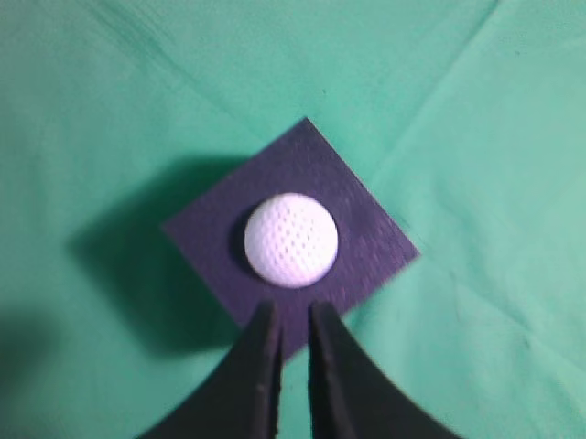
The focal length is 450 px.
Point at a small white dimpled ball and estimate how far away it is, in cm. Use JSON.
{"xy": [291, 240], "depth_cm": 18.2}
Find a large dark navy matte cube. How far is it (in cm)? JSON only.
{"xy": [365, 241], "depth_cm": 19.7}
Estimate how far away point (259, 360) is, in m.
0.085
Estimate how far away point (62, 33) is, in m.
0.295
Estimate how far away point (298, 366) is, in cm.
27.0
